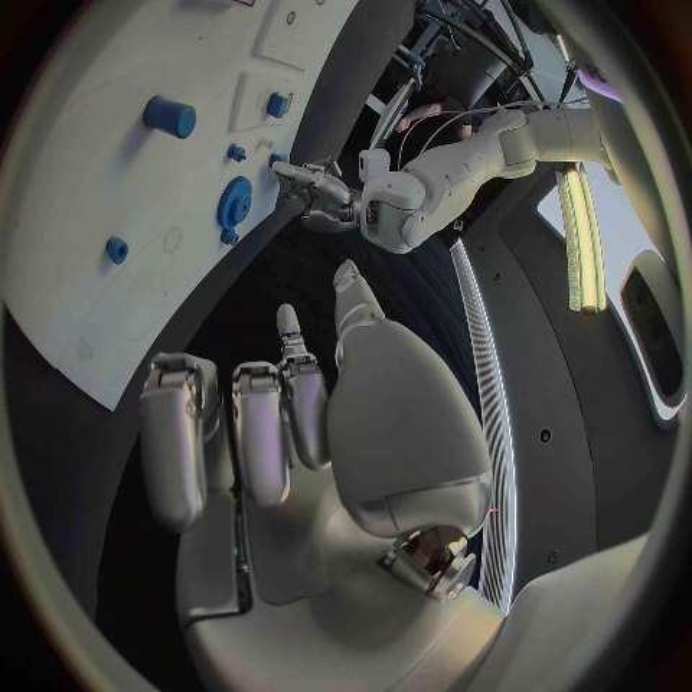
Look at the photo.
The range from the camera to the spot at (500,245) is 1.732m.
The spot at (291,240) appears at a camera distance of 0.865m.
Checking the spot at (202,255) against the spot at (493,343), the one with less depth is the spot at (202,255).
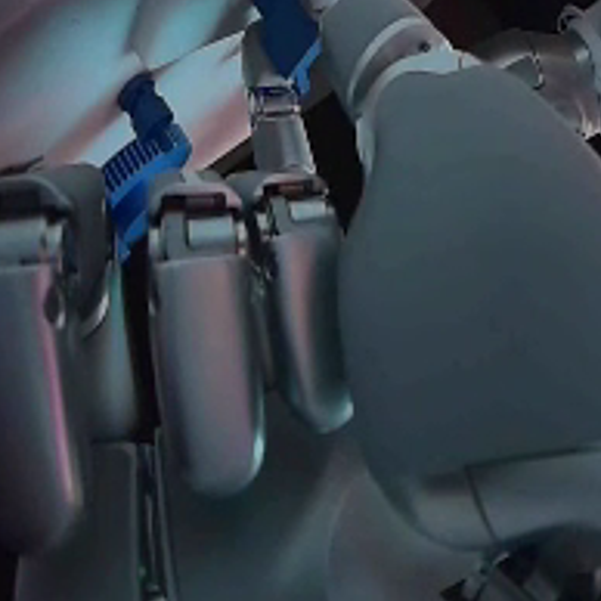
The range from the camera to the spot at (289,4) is 0.105m.
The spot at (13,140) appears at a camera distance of 0.098m.
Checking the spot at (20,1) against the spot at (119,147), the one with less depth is the spot at (20,1).
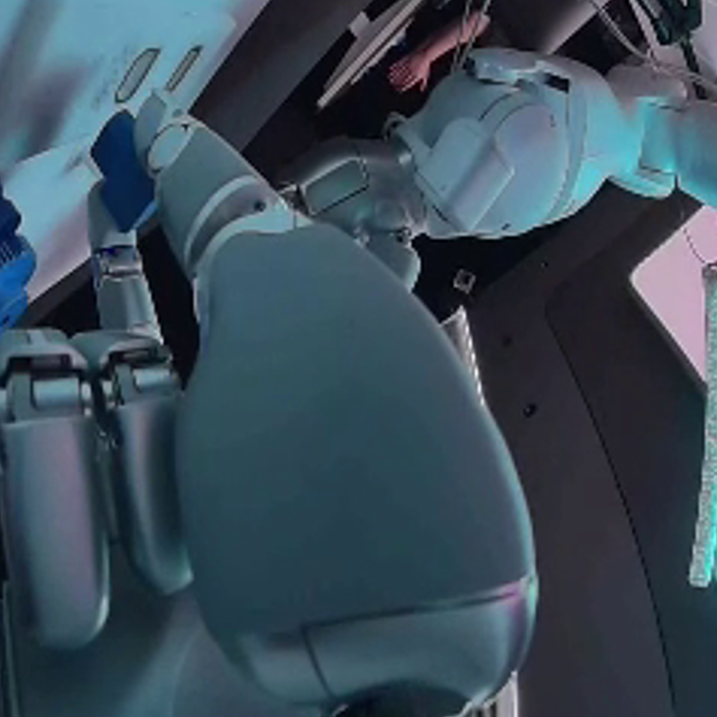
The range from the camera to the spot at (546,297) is 2.726m.
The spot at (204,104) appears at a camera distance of 0.254m.
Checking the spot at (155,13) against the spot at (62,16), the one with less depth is the spot at (62,16).
